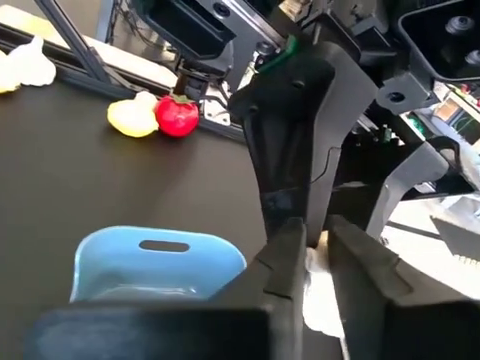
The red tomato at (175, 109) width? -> The red tomato at (175, 109) is roughly 6.5 cm across.
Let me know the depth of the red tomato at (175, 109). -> The red tomato at (175, 109) has a depth from the camera of 50.8 cm.
